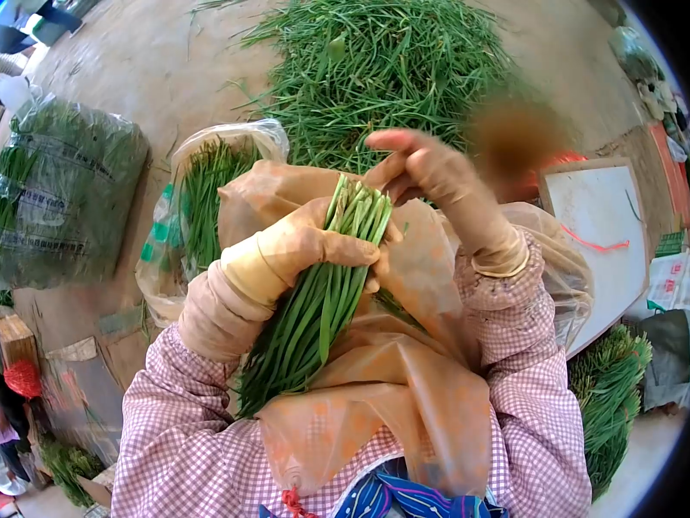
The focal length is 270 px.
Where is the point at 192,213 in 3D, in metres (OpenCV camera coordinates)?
(-0.447, -0.138, 0.680)

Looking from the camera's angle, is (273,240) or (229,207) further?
(229,207)

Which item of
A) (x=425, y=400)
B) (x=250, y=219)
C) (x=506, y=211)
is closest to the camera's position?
(x=425, y=400)

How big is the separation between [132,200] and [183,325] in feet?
2.62

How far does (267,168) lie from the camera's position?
0.29 meters

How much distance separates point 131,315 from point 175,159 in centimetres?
55.5

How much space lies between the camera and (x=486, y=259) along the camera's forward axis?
229 mm

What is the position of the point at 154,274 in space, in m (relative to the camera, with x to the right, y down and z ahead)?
(-0.535, 0.044, 0.607)

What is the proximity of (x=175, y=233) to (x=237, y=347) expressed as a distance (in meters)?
0.60

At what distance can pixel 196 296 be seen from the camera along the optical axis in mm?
210

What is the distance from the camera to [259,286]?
21.7 centimetres

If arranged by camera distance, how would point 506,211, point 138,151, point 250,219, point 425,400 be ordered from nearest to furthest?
1. point 425,400
2. point 250,219
3. point 506,211
4. point 138,151

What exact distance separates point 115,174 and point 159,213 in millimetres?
202

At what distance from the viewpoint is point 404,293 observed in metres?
0.33

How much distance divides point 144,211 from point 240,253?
0.77m

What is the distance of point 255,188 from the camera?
275 millimetres

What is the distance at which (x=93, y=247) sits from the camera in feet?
1.75

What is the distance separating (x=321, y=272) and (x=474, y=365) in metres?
0.27

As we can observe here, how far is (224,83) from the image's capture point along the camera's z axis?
0.70m

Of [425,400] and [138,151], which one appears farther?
[138,151]

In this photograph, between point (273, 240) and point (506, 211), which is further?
point (506, 211)

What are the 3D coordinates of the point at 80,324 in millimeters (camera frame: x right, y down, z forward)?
(-1158, 293, 693)

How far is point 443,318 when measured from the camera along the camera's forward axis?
1.189 feet
